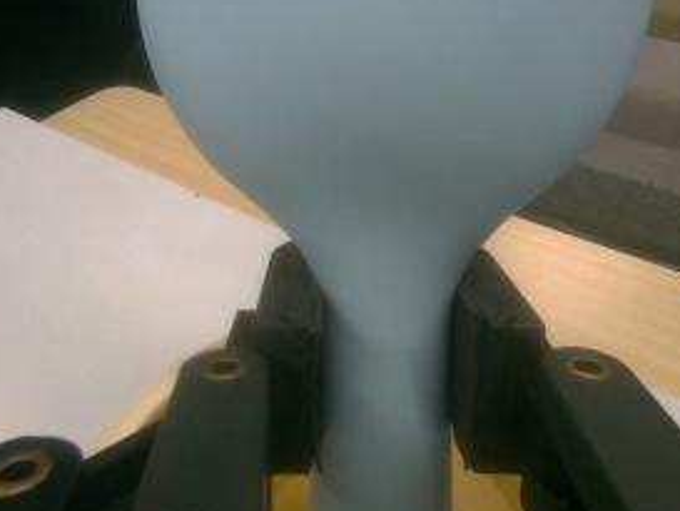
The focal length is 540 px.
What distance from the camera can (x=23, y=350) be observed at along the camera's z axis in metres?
0.24

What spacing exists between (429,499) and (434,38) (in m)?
0.07

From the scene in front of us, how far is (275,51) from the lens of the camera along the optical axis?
67 mm

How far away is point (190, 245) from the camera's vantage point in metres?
0.29

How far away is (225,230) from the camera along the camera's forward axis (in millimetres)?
297

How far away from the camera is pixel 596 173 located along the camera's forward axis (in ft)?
4.99

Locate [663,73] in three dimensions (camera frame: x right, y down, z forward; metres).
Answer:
(1.150, -0.647, 1.924)

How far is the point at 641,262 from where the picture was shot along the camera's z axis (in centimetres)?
30.0

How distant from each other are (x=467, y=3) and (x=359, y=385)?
57mm

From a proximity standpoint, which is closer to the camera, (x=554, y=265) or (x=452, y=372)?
(x=452, y=372)

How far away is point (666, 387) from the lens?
24.5 centimetres

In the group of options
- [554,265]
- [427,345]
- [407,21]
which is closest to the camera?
[407,21]

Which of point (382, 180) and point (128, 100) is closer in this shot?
point (382, 180)

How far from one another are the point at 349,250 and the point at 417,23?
0.03 meters

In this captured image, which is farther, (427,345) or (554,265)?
(554,265)

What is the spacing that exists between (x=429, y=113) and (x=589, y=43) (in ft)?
0.07

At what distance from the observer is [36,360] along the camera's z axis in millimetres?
238

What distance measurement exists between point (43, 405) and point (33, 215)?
0.14m

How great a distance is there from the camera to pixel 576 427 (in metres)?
0.06

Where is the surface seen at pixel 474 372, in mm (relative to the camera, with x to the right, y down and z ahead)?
(19, 17, 79)

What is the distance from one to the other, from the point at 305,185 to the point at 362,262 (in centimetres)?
1.5

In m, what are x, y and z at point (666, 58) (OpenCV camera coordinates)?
(1.207, -0.730, 2.003)

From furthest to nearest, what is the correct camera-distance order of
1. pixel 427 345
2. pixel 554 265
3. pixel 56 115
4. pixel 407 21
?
pixel 56 115 > pixel 554 265 > pixel 427 345 > pixel 407 21
